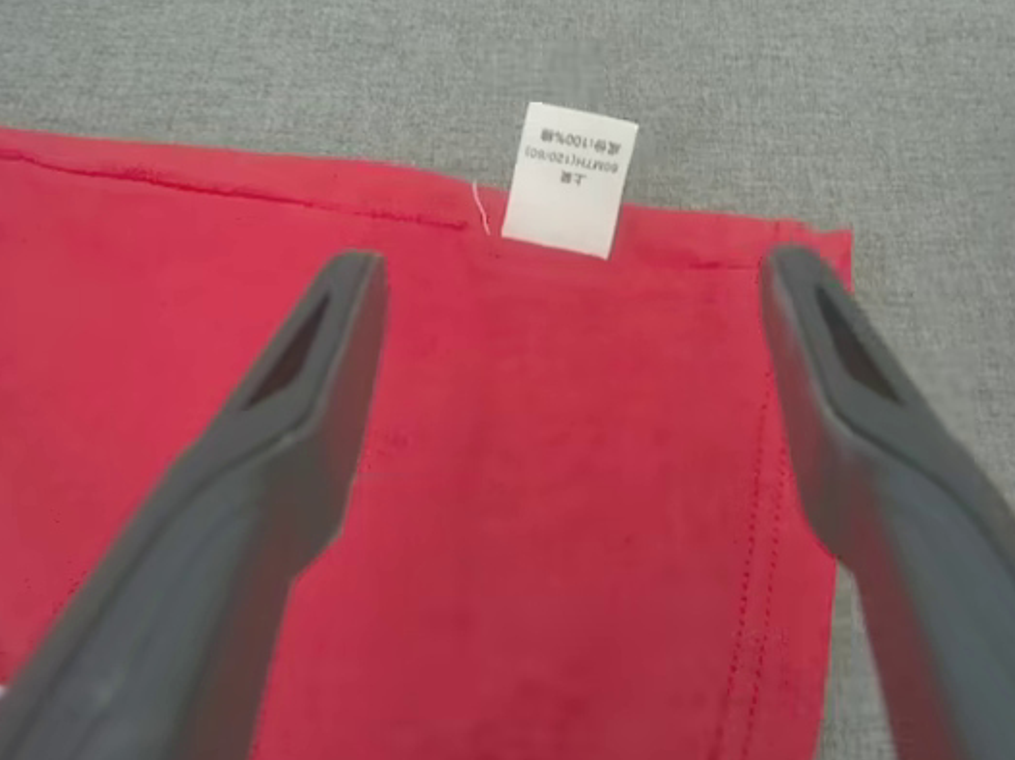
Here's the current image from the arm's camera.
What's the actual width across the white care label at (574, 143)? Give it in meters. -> 0.025
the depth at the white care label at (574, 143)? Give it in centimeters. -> 21.5
